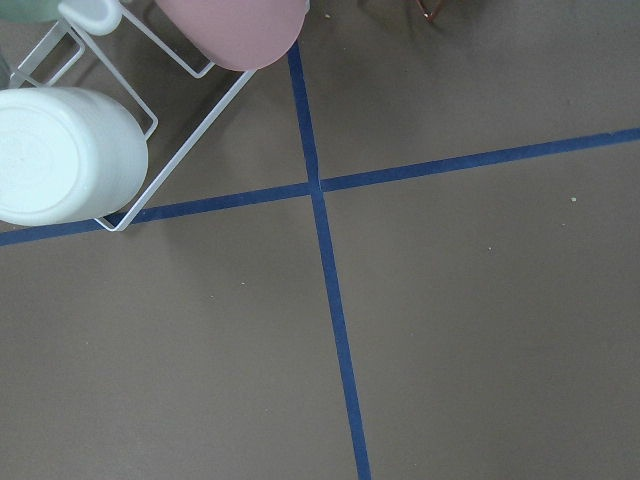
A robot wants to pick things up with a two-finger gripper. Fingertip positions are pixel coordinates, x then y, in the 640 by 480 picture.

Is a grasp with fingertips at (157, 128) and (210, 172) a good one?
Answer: No

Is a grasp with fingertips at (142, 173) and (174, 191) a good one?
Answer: Yes

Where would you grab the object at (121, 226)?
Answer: [[171, 139], [197, 160]]

